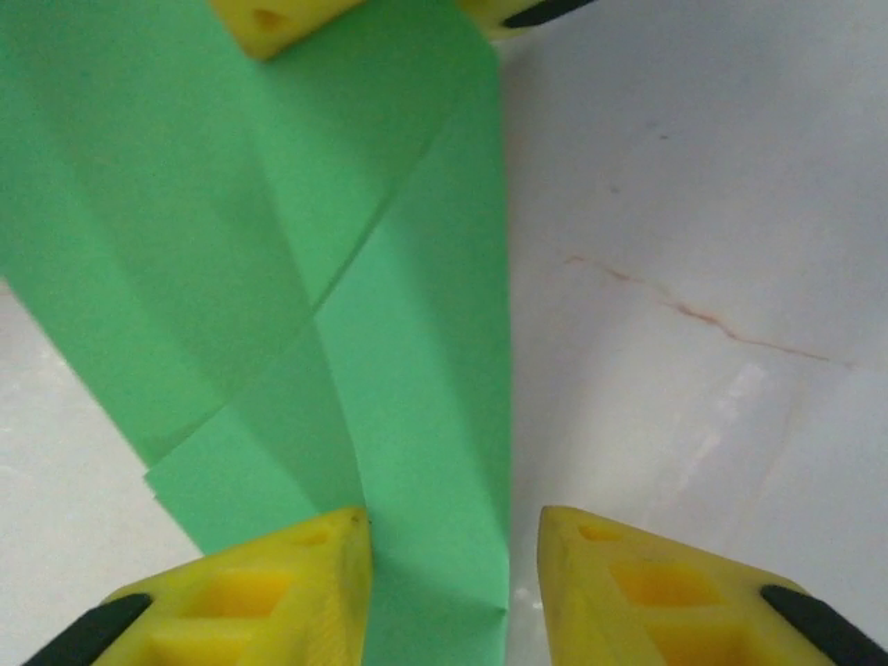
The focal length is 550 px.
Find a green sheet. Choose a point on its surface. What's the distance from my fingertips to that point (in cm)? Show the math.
Where the fingertips would meet: pixel (453, 535), depth ≈ 9.4 cm
Green sheet: pixel (257, 250), depth ≈ 10.8 cm
Ahead = object depth − fingertip depth = 10.8 − 9.4 = 1.4 cm
Right of the fingertips ≈ -3.9 cm
Down from the fingertips ≈ -5.1 cm
Total distance = √(ahead² + right² + down²) = √(1.4² + (-3.9)² + (-5.1)²) = 6.6 cm
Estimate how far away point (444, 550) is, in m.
0.102
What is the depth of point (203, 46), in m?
0.110
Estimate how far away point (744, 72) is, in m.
0.112
